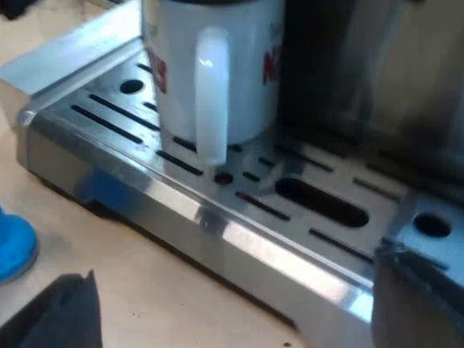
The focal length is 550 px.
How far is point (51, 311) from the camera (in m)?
0.086
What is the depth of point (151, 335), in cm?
31.1
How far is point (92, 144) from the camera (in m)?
0.348
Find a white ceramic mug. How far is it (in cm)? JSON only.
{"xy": [214, 7], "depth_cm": 27.6}
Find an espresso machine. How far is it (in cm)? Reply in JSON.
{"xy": [383, 148], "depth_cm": 33.8}
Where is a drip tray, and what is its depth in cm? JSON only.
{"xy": [287, 221], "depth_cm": 29.6}
